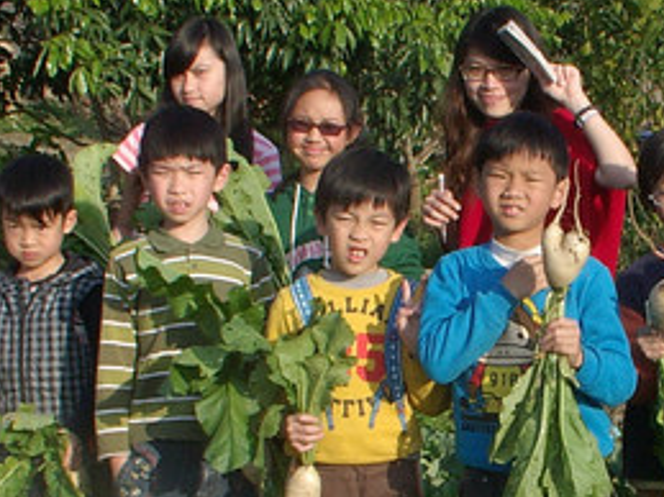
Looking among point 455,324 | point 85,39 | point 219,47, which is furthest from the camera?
point 85,39

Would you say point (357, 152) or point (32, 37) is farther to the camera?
point (32, 37)

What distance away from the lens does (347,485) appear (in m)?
3.67

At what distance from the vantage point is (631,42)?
25.9ft

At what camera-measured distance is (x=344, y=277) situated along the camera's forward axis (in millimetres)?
3737

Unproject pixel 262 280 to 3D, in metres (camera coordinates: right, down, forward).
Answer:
(-0.20, 0.09, 3.99)

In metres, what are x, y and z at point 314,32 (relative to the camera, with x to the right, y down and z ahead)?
(-0.09, -1.26, 8.10)

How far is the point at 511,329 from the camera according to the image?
3465 mm

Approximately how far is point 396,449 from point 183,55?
1.55 m

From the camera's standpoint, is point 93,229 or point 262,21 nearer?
point 93,229

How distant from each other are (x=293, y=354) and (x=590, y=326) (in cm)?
75

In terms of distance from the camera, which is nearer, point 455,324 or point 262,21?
point 455,324

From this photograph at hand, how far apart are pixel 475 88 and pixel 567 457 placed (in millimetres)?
1253

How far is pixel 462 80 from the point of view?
398cm

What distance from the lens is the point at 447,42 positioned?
28.1 ft

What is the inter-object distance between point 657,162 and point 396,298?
79cm

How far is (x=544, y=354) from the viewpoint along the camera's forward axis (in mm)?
3228

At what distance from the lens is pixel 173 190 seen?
3907mm

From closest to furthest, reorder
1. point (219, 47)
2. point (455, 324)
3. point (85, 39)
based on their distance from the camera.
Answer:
point (455, 324) → point (219, 47) → point (85, 39)

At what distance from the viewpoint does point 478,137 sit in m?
3.78

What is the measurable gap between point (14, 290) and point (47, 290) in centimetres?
10

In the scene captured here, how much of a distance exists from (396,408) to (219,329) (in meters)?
0.52

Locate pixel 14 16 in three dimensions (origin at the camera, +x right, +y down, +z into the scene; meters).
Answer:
(-1.90, -1.39, 8.64)
